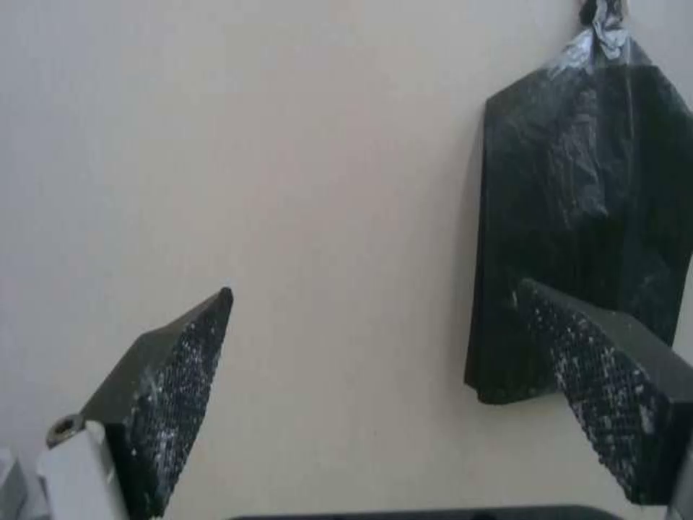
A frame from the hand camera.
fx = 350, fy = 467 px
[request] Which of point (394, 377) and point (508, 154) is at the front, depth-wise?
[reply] point (508, 154)
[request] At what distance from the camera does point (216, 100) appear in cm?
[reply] 44
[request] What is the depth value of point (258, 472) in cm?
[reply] 53
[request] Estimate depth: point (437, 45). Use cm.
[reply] 44
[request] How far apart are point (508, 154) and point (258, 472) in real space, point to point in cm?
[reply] 49
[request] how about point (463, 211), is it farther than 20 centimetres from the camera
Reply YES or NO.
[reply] YES.
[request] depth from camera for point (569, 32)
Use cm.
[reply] 44
